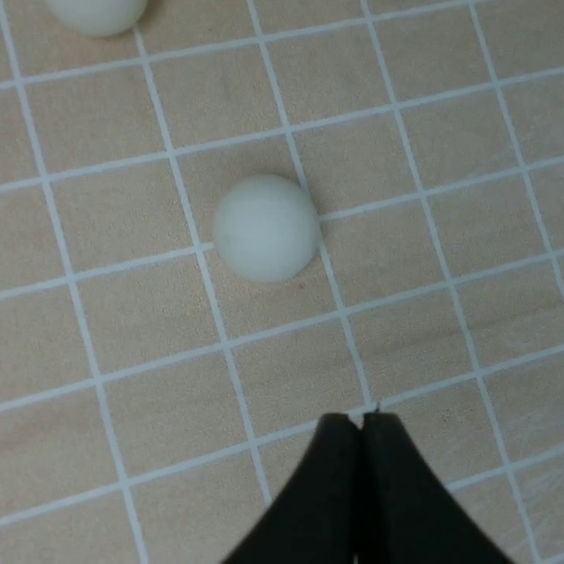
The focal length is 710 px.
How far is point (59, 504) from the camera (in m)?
0.252
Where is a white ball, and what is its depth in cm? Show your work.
Pixel: (265, 224)
Edges: (229, 191), (304, 266)
Span in pixels = √((304 - 229)² + (266 - 191)²) = 106 px
True span ≈ 3.8 cm
Distance = focal length · true span / span in pixels = 710 · 3.8 / 106 = 25.5 cm
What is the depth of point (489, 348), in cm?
29.3
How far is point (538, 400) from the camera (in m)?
0.294
